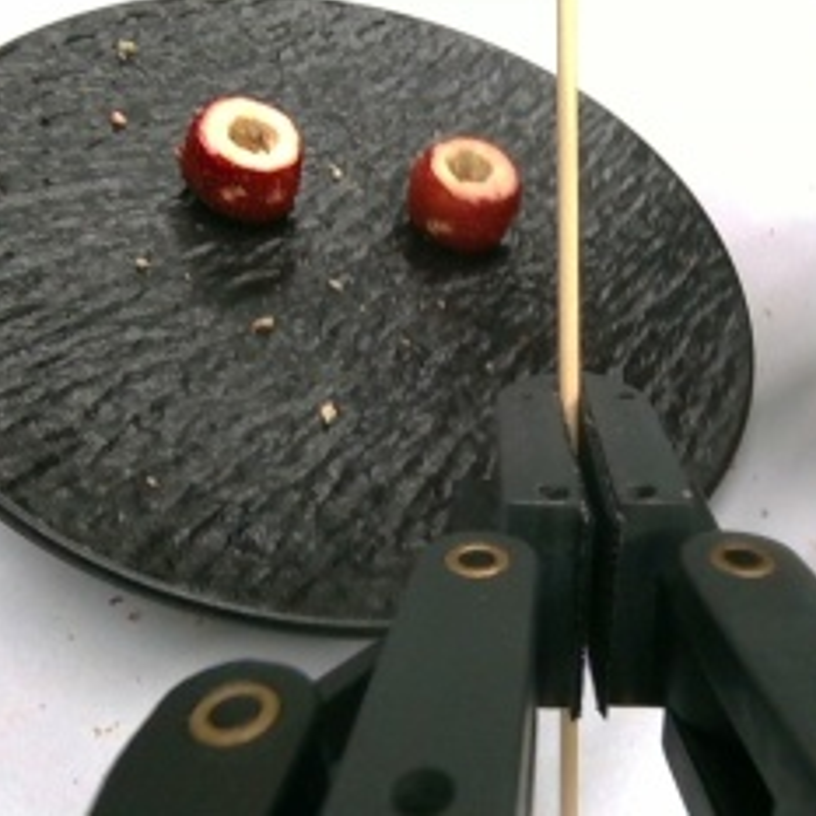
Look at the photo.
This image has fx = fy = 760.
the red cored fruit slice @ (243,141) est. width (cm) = 3
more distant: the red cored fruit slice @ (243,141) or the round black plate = red cored fruit slice
